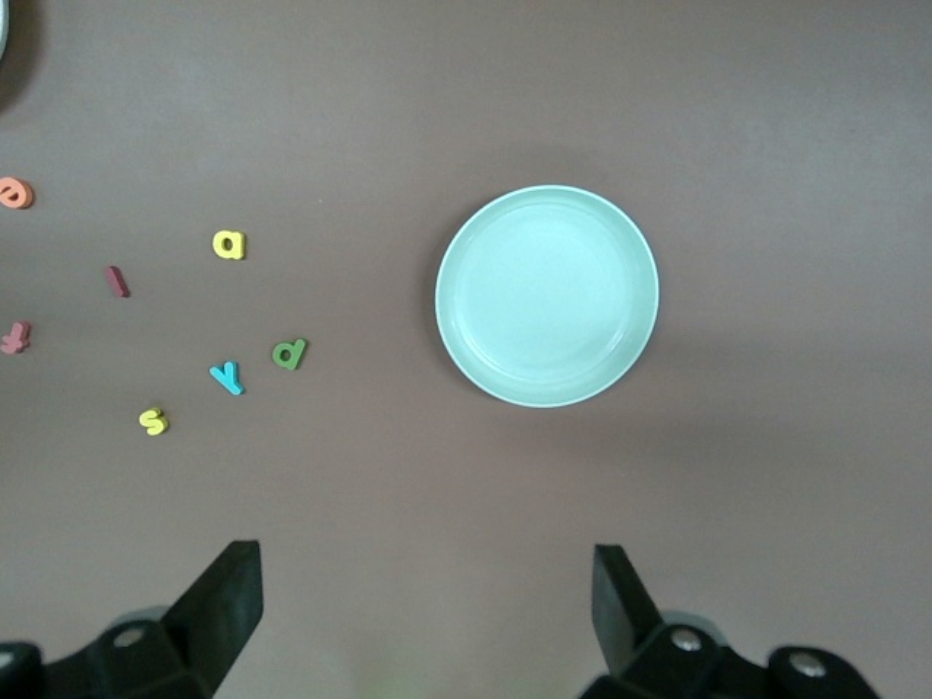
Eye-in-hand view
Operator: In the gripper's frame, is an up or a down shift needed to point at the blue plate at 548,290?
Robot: up
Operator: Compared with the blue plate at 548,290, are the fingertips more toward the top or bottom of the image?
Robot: Bottom
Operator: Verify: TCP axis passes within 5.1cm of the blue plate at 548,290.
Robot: No
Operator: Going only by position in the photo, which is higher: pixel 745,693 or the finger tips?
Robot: The finger tips
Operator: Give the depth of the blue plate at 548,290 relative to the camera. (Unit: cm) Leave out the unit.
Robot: 51.8
